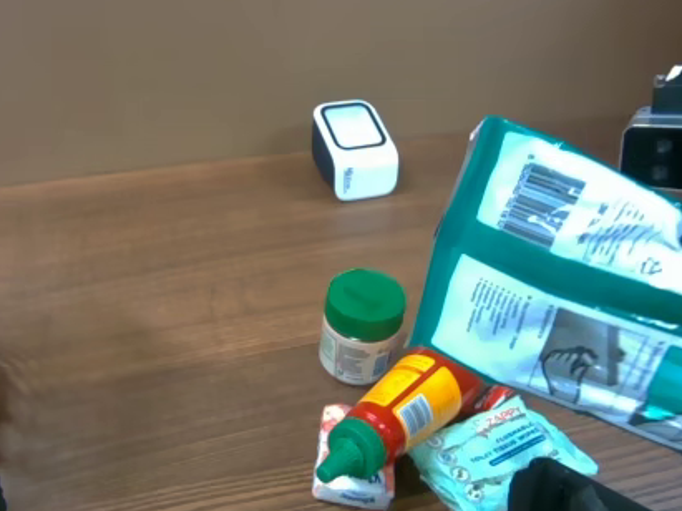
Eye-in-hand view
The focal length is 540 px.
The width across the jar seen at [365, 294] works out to 6.1 centimetres.
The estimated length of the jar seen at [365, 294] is 10.0 centimetres.
